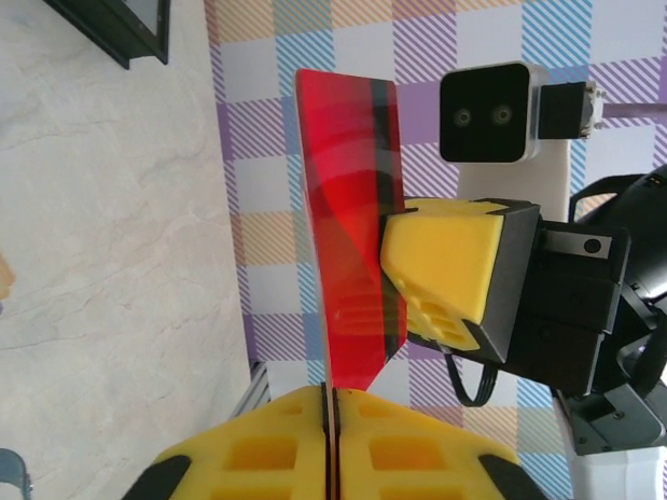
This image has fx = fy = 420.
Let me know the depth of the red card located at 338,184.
Roughly 10.8 centimetres.

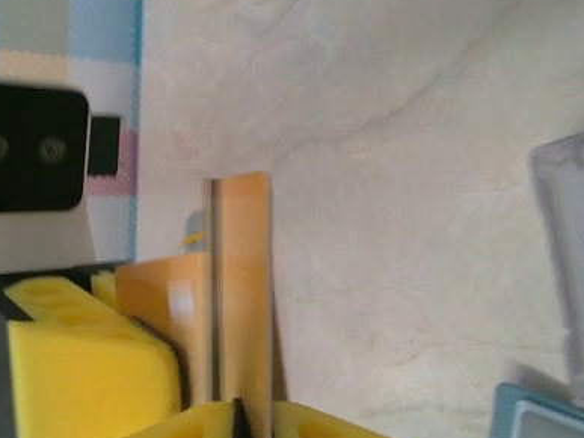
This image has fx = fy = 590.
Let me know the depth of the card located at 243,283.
Roughly 8.6 centimetres.

